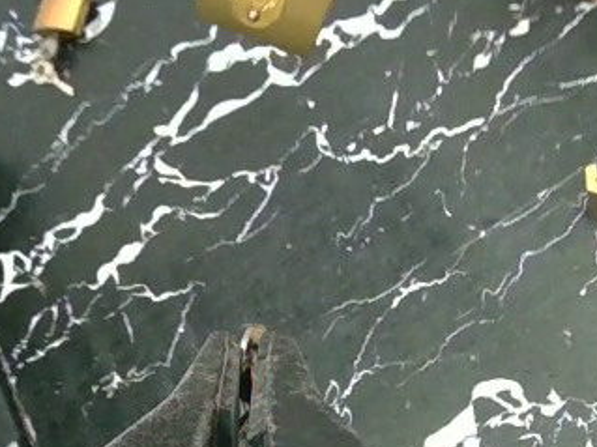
The range from the camera to pixel 109,427 is 387 mm.
Seen from the camera, of pixel 569,376 and pixel 15,238 the further one is pixel 15,238.
The camera's distance to pixel 152,335 comes out to 393 mm.
Straight-line distance, pixel 277,92 to pixel 436,15: 84 mm.
The camera sees pixel 277,92 at a depth of 403 mm.
